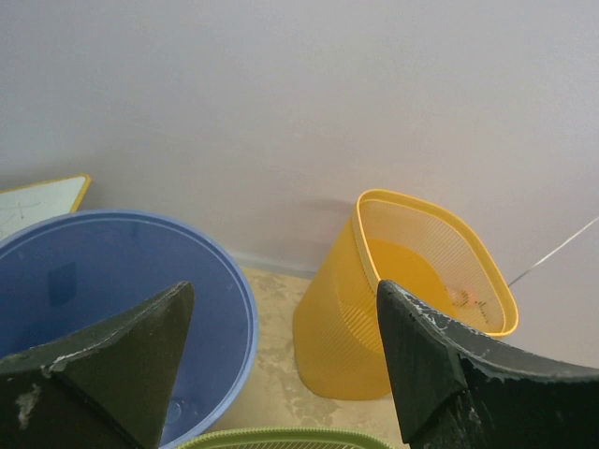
Input: The spot at pixel [125, 85] — depth?
Output: about 0.513 metres
Input: From this vantage point, how far off is the blue bowl at pixel [112, 299]?
Output: about 0.456 metres
